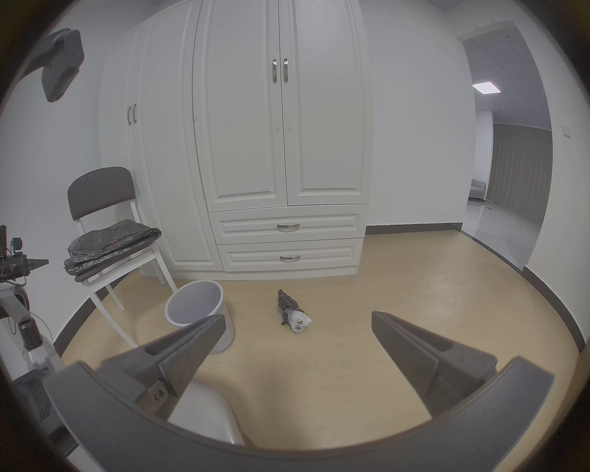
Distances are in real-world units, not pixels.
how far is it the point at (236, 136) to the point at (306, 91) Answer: approx 34.9 cm
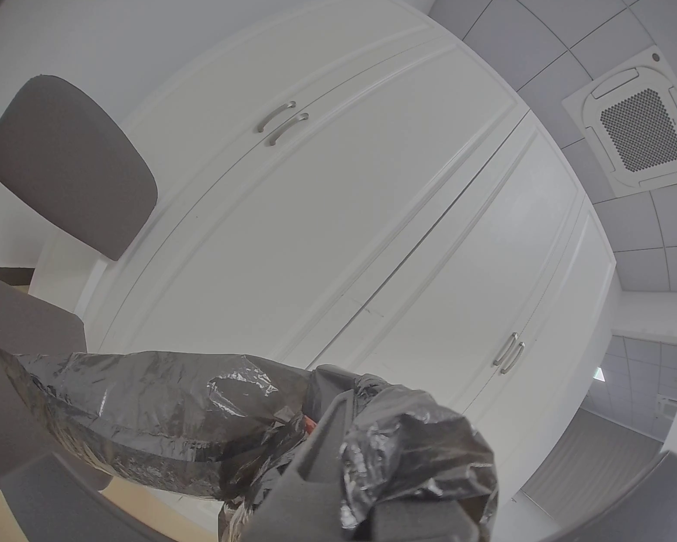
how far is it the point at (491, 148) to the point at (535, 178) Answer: approx 18.8 cm
